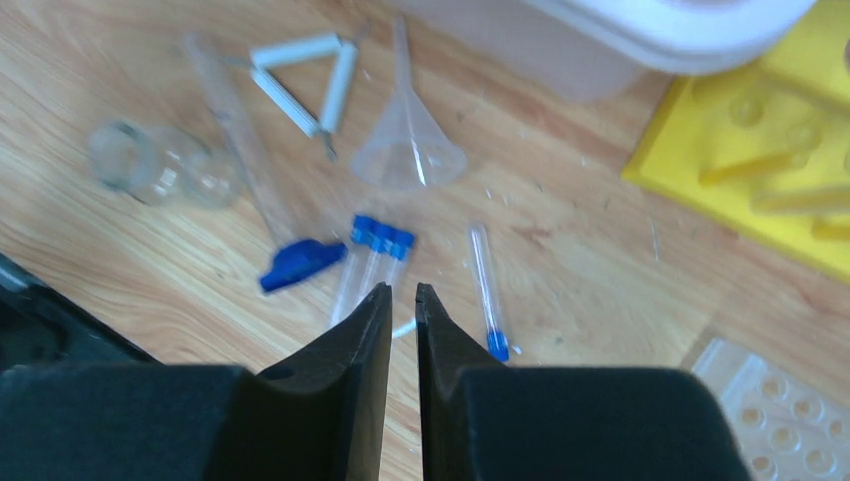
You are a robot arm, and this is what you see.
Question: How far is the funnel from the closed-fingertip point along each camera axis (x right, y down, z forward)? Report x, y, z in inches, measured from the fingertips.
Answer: (-0.1, -2.7, 4.7)

